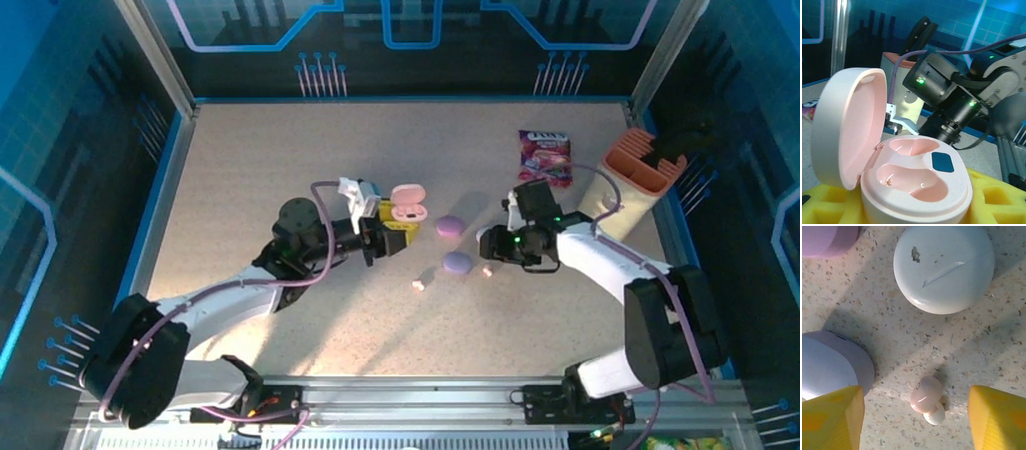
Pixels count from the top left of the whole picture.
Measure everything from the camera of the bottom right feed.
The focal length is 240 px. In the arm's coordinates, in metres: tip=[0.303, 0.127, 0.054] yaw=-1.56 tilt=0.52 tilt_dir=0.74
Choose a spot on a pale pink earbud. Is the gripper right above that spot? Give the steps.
Pale pink earbud: pixel (926, 397)
Spot straight below the gripper: (943, 364)
Error right in the image ≈ -0.007 m
Error up in the image ≈ -0.017 m
Image right, in the arm's axes = (cos(yaw), sin(yaw)) = (cos(-1.56), sin(-1.56)) = (0.011, -1.000)
Image up, in the arm's axes = (-sin(yaw), cos(yaw)) = (1.000, 0.011)
Move = error right · image right + error up · image up = -0.007 · (0.011, -1.000) + (-0.017) · (1.000, 0.011) = (-0.017, 0.007) m
Target = tip + move = (0.303, 0.127) + (-0.017, 0.007) = (0.286, 0.134) m
Distance to move = √((-0.017)² + 0.007²) = 0.018 m
Lined up (within 0.02 m)? 0.018 < 0.02, so yes
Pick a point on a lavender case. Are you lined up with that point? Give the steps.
Lavender case: pixel (825, 364)
Spot straight below the gripper: (943, 364)
Error right in the image ≈ -0.062 m
Error up in the image ≈ 0.001 m
Image right, in the arm's axes = (cos(yaw), sin(yaw)) = (cos(-1.56), sin(-1.56)) = (0.011, -1.000)
Image up, in the arm's axes = (-sin(yaw), cos(yaw)) = (1.000, 0.011)
Move = error right · image right + error up · image up = -0.062 · (0.011, -1.000) + 0.001 · (1.000, 0.011) = (0.000, 0.062) m
Target = tip + move = (0.303, 0.127) + (0.000, 0.062) = (0.303, 0.189) m
Distance to move = √(0.000² + 0.062²) = 0.062 m
Lined up (within 0.02 m)? 0.062 ≥ 0.02, so no
